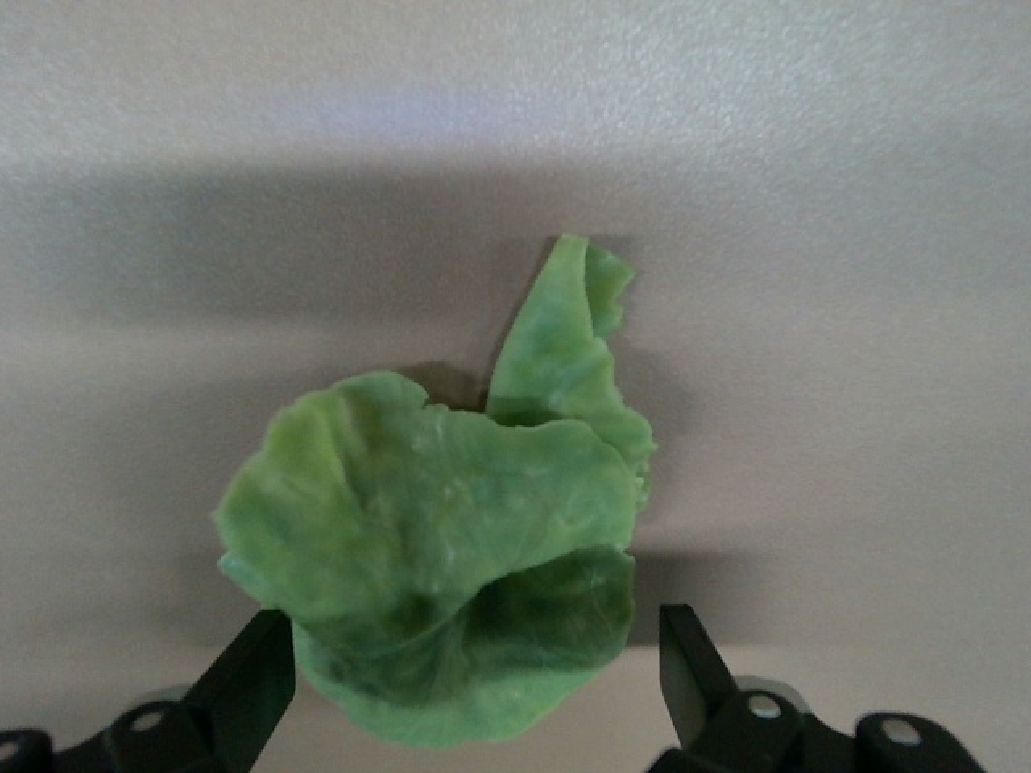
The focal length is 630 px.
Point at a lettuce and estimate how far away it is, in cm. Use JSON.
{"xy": [437, 530], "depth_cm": 12.5}
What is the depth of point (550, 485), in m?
0.124
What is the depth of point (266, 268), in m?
0.129
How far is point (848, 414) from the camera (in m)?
0.137
